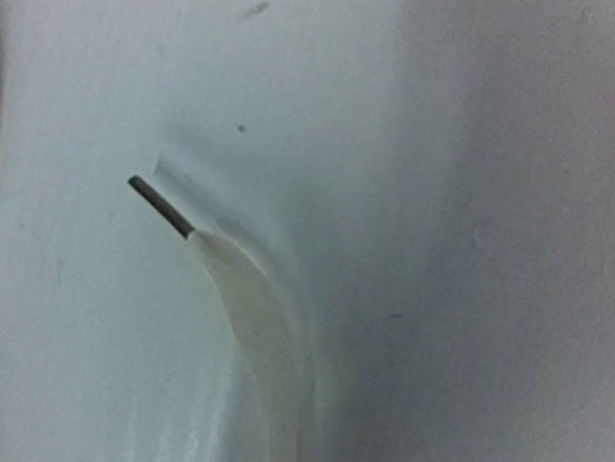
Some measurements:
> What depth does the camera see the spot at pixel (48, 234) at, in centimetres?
The camera is 12.0cm from the spot at pixel (48, 234).
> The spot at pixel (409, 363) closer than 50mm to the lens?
No
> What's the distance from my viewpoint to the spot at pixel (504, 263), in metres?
It's 0.093m away.
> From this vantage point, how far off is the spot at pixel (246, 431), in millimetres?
Depth: 103mm.
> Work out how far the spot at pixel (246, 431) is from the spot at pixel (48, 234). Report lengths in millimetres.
approx 60mm
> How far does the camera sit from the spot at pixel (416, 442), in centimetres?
It's about 9.4cm away.
